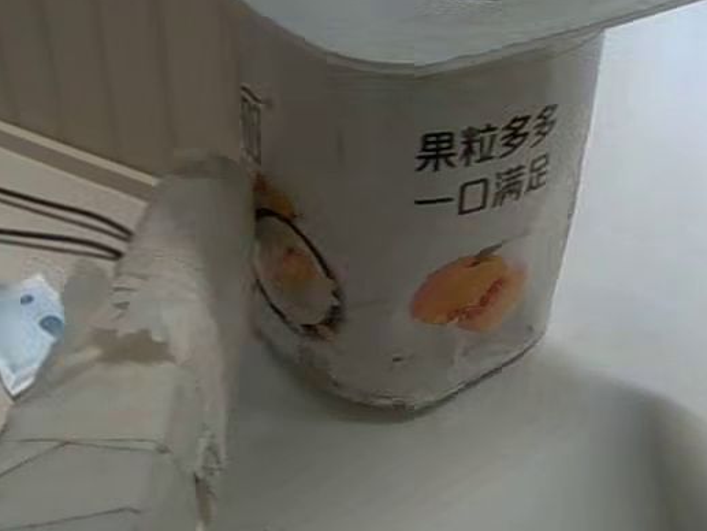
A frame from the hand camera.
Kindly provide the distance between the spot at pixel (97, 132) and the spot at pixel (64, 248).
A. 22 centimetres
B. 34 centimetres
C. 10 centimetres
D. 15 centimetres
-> D
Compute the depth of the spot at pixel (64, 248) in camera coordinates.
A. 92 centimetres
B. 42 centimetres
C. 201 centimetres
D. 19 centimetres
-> A
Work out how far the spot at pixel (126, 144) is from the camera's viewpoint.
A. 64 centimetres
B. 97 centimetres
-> B
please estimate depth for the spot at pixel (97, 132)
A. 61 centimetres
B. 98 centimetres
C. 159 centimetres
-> B
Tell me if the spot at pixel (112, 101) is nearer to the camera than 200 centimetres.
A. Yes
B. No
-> A
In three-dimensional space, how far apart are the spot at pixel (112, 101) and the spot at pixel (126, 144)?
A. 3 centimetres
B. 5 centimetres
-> B
